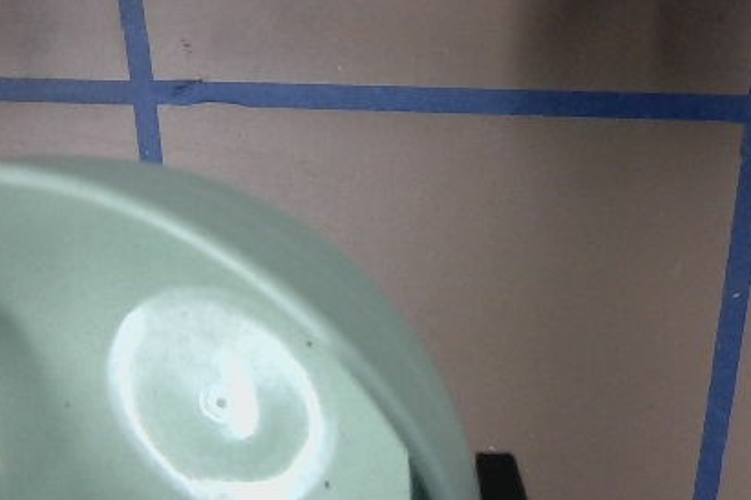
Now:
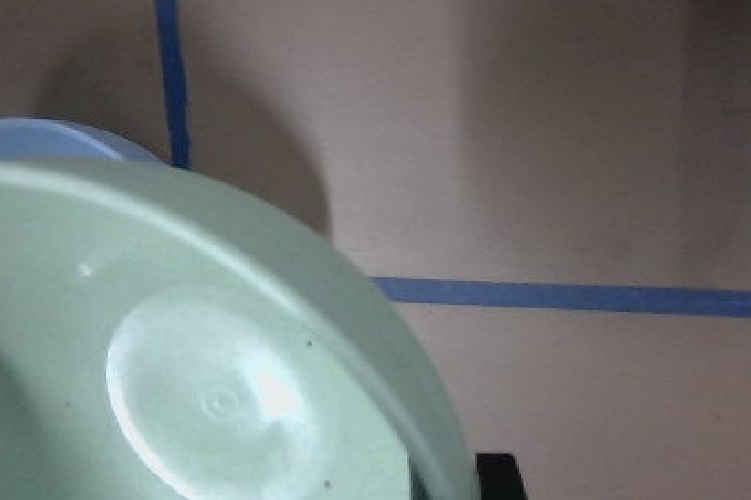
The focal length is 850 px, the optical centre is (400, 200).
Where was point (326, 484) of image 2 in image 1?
moved
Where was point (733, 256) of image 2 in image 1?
[61, 48]
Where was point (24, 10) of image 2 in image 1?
out of view
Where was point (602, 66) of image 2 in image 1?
out of view
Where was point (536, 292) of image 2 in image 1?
out of view
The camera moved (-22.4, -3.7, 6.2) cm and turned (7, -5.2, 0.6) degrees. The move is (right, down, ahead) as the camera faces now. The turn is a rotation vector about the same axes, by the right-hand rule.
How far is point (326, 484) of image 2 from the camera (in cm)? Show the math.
Same point in image 1: it moved, so can't triangulate
Depth ≈ 18.5 cm
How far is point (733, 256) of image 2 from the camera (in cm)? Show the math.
Same point in image 1: (61, 48)
Lens distortion: small
Corrected for the turn = (61, 48) rotated by (-7, 5.2, -0.6) degrees = (151, 159)
Shift in x = 151 - 733 = -582 px
Pixels from centre = 151 - 400 = -249 px
Depth = (focal length × move right - pixels from centre × move ahead) / shift = (850 × (-22.4) - (-249) × 6.2) / (-582) = (-19040 - (-1543.8)) / (-582) = -17496.2 / (-582) = 30.1 cm
